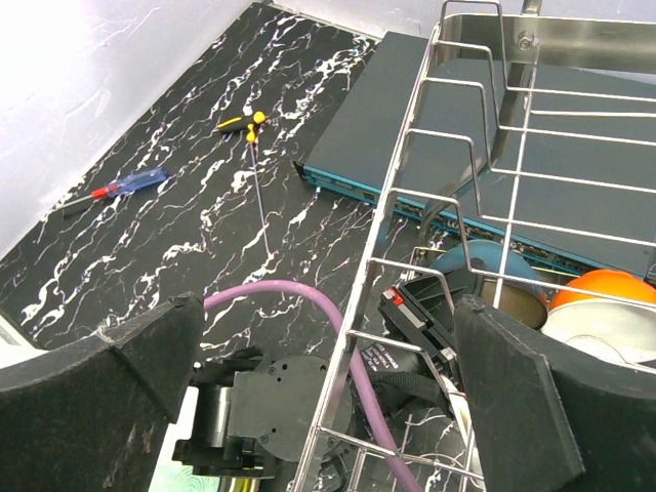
[request] What's the straight-line gap from fingertip to the white bowl located at (620, 332)? Report lengths in cm.
[reply] 42 cm
